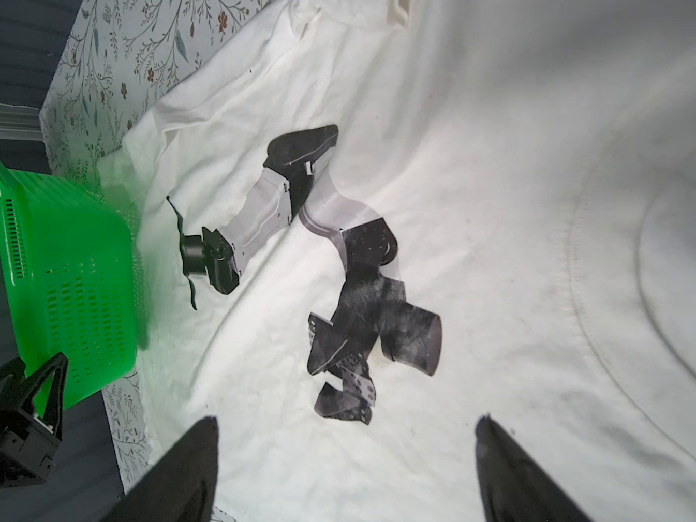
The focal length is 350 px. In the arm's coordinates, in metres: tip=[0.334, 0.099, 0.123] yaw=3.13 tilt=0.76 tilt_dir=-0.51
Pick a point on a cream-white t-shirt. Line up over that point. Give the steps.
Cream-white t-shirt: at (513, 207)
Where the gripper would land: (480, 320)
Error right in the picture ≈ 0.013 m
Error up in the picture ≈ 0.055 m
Picture right, in the arm's axes = (cos(yaw), sin(yaw)) = (cos(3.13), sin(3.13)) = (-1.000, 0.012)
Picture up, in the arm's axes = (-sin(yaw), cos(yaw)) = (-0.012, -1.000)
Move = error right × picture right + error up × picture up = 0.013 × (-1.000, 0.012) + 0.055 × (-0.012, -1.000) = (-0.014, -0.055) m
New position = tip + move = (0.334, 0.099) + (-0.014, -0.055) = (0.320, 0.044) m
Length of the move = √((-0.014)² + (-0.055)²) = 0.057 m
Already lined up (within 0.02 m)? 0.057 ≥ 0.02, so no
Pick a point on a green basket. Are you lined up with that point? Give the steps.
Green basket: at (66, 270)
Where the gripper would land: (480, 320)
Error right in the picture ≈ -0.426 m
Error up in the picture ≈ -0.018 m (measured in the arm's xy plane; from this camera angle, the point appears above the landing spot)
Picture right, in the arm's axes = (cos(yaw), sin(yaw)) = (cos(3.13), sin(3.13)) = (-1.000, 0.012)
Picture up, in the arm's axes = (-sin(yaw), cos(yaw)) = (-0.012, -1.000)
Move = error right × picture right + error up × picture up = -0.426 × (-1.000, 0.012) + (-0.018) × (-0.012, -1.000) = (0.426, 0.013) m
New position = tip + move = (0.334, 0.099) + (0.426, 0.013) = (0.760, 0.112) m
Length of the move = √(0.426² + 0.013²) = 0.426 m
Lined up (within 0.02 m)? 0.426 ≥ 0.02, so no
